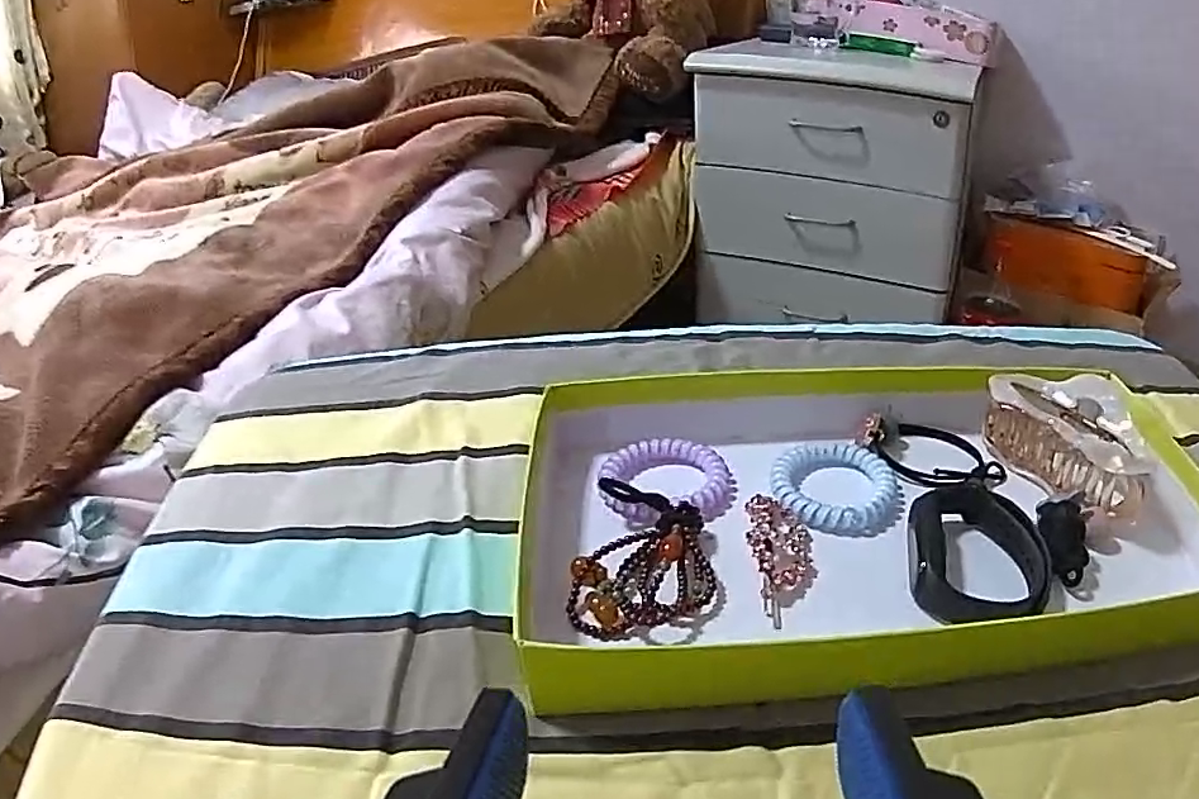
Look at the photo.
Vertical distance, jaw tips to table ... 91 millimetres.
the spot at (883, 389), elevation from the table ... 22 millimetres.
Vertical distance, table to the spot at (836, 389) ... 23 millimetres.
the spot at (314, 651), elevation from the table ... 0 millimetres.
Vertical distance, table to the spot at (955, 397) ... 18 millimetres.
